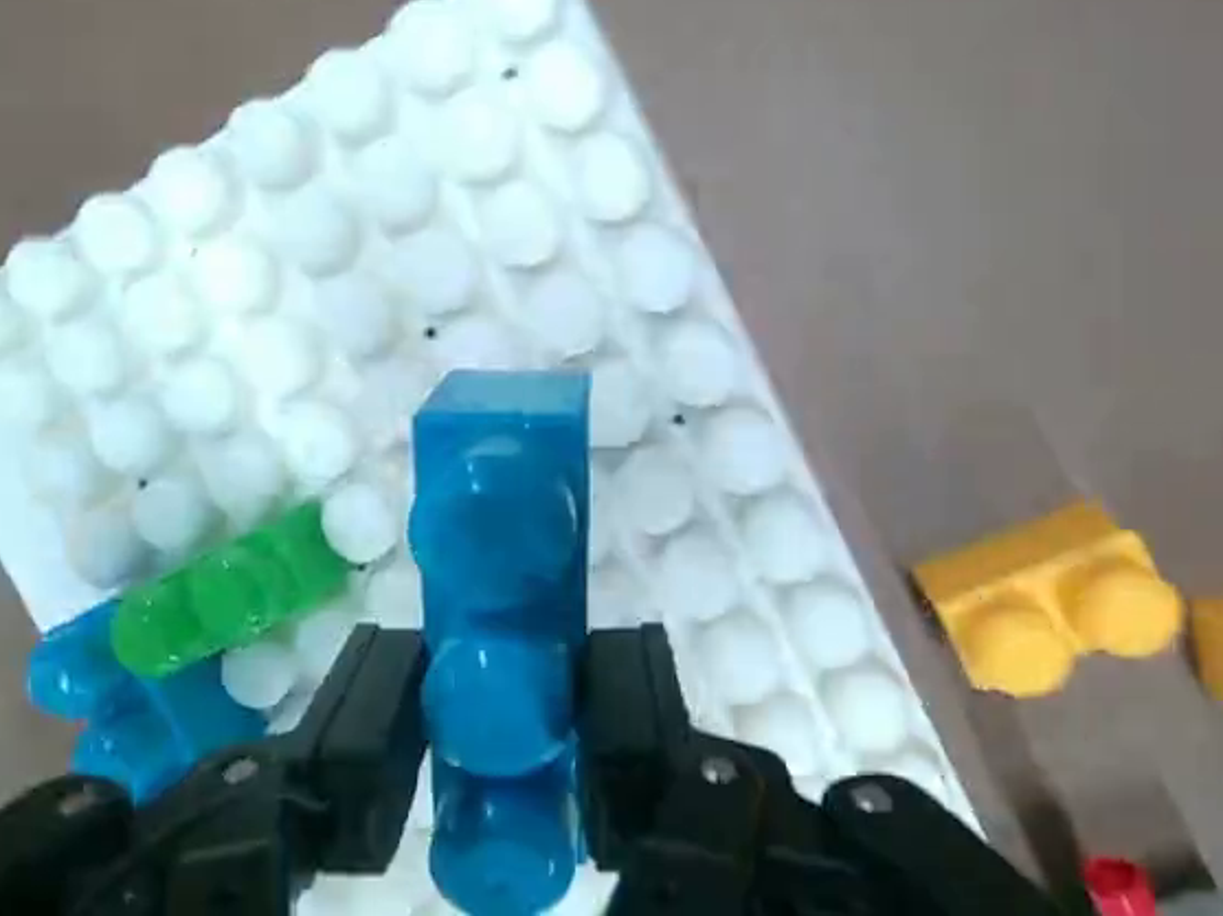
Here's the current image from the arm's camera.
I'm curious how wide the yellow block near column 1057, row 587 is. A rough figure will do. 0.06 metres
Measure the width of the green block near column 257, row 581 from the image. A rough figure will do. 0.03 metres
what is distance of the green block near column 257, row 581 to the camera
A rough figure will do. 0.26 metres
